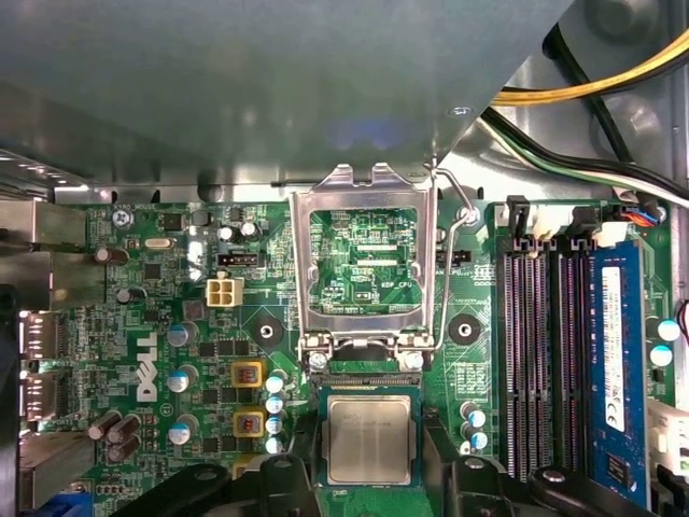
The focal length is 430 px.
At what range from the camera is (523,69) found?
175mm

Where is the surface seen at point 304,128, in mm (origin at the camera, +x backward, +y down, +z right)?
(-109, -35, -10)

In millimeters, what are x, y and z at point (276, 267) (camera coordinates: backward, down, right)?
(-164, 1, -27)

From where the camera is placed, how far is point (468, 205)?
0.466ft

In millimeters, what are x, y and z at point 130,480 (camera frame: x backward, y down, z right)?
(-162, 83, -82)

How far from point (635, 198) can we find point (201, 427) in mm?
187

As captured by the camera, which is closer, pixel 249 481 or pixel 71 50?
pixel 71 50

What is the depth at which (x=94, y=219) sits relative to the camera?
165 millimetres

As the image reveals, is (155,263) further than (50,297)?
Yes

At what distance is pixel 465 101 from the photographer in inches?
3.64

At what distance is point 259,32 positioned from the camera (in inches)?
2.56

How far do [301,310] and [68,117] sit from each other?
3.51 inches

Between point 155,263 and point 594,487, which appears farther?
point 155,263

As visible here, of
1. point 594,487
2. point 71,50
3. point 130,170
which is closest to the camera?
point 71,50

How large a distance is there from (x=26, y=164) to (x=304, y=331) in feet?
0.35

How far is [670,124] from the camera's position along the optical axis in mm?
174

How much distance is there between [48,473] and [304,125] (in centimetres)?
13.7

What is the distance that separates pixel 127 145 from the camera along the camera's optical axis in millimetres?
121

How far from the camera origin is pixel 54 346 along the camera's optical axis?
16.0cm

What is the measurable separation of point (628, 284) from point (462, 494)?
8.8cm

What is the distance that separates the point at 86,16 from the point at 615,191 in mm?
175

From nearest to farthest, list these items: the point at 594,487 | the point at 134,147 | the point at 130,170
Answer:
the point at 594,487 → the point at 134,147 → the point at 130,170

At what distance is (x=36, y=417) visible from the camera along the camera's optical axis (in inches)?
6.13
